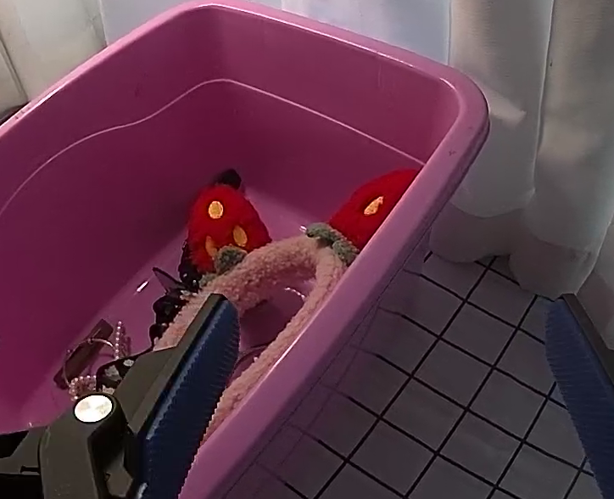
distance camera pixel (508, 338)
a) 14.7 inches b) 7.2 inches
a)
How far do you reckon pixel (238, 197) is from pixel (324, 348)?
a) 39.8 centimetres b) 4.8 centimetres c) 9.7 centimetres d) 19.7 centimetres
d)
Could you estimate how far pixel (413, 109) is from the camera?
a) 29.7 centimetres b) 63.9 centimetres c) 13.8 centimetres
a)
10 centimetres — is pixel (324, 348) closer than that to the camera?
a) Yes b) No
b)
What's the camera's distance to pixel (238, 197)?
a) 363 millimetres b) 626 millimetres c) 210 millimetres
a)
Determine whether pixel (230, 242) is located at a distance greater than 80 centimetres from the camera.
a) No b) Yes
a)
